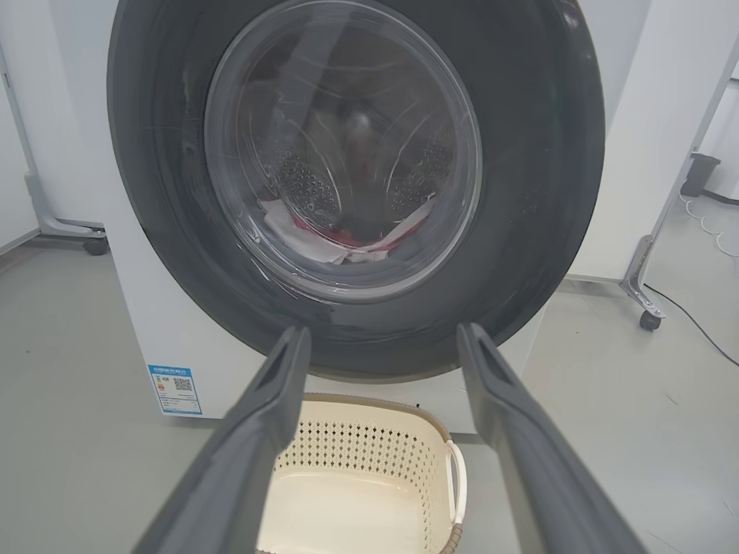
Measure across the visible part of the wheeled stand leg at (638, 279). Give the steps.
True span ≈ 21.7 cm
Edge pixels: (635, 251), (646, 329)
Apparent span = √((646 − 635)² + (329 − 251)²) = 79 px
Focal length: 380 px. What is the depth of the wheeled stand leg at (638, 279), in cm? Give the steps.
Distance from the camera = focal length × true span / apparent span = 380 × 21.7 / 79 = 104.4 cm
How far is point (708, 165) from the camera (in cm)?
227.7
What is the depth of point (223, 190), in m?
0.417
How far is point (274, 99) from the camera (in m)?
0.402
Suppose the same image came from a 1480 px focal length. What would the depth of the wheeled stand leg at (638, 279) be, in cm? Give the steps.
Distance from the camera = focal length × true span / apparent span = 1480 × 21.7 / 79 = 406.5 cm
